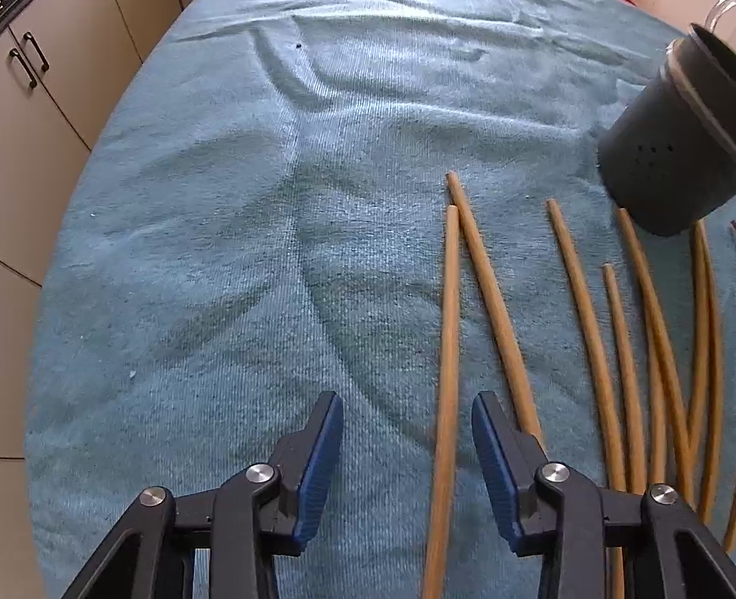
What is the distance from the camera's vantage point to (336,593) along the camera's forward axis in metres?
0.106

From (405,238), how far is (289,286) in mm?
51

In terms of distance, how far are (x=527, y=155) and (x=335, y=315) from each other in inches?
5.00

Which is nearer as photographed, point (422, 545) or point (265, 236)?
point (422, 545)

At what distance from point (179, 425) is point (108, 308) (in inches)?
2.52

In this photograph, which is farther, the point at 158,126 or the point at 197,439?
the point at 158,126

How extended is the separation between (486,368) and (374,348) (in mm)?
43

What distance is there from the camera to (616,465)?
11.7cm

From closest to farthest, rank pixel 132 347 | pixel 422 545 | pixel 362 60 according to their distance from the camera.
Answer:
pixel 422 545 < pixel 132 347 < pixel 362 60

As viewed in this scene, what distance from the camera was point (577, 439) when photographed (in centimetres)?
12.6

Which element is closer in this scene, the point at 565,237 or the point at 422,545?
the point at 422,545

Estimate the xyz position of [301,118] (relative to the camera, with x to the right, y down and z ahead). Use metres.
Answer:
(-0.036, -0.093, 0.174)

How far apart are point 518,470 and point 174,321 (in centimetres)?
13.4

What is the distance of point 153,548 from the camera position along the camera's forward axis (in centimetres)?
5.1

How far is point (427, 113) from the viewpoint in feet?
0.578

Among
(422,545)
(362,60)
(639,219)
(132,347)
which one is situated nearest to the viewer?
(422,545)

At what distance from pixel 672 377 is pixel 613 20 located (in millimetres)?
376

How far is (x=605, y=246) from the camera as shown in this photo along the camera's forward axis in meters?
0.155

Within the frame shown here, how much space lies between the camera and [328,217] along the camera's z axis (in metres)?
0.155

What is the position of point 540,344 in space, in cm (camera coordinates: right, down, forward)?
(7.0, 1.8, 13.9)

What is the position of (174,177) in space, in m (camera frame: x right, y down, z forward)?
(-0.098, -0.060, 0.162)

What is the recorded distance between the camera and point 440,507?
11.6 centimetres

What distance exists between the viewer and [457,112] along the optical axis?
17.8cm
